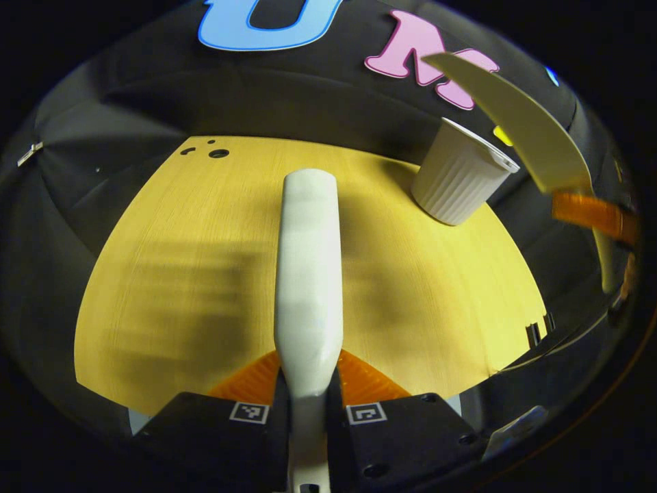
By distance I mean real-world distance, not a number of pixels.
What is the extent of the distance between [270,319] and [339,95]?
20.70 inches

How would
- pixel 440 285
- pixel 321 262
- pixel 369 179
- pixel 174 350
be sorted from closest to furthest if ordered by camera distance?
pixel 321 262 < pixel 174 350 < pixel 440 285 < pixel 369 179

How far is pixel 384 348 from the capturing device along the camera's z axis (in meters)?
0.241

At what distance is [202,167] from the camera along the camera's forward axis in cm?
38.2

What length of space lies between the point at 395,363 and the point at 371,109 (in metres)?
0.585

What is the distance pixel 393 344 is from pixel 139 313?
325mm

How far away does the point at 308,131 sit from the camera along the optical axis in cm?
50.0

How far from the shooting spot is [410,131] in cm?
50.2

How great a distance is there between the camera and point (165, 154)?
42.5 cm

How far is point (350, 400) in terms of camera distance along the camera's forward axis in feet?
0.248

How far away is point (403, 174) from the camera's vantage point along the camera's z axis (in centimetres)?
55.8

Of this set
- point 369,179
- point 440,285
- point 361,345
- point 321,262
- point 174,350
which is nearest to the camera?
point 321,262

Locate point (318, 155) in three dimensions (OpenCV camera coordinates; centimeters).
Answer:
(-2.0, -26.2, 50.9)

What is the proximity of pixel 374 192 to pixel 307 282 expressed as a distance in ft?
1.294

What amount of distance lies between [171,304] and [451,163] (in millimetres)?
537

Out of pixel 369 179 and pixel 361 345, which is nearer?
pixel 361 345

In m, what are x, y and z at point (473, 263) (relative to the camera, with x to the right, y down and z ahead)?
(0.310, 0.039, 0.390)

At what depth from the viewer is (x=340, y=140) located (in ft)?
1.763

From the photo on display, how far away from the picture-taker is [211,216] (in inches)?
12.05

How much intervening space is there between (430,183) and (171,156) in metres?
0.612

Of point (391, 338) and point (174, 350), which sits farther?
point (391, 338)

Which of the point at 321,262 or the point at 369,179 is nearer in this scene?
the point at 321,262

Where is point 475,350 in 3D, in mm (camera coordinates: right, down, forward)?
(249, 189, 260)
